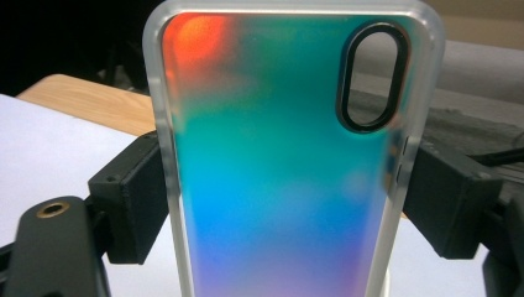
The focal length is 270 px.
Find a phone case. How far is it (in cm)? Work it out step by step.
Location: (289, 175)
Edges: (162, 148), (417, 148)
Apparent size = 417 - 162 = 255 px
Physical size ~ 8.3 cm
Depth = focal length * physical size / apparent size = 270 * 8.3 / 255 = 8.8 cm
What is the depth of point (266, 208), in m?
0.10
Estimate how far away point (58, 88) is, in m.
0.53
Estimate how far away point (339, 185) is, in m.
0.09
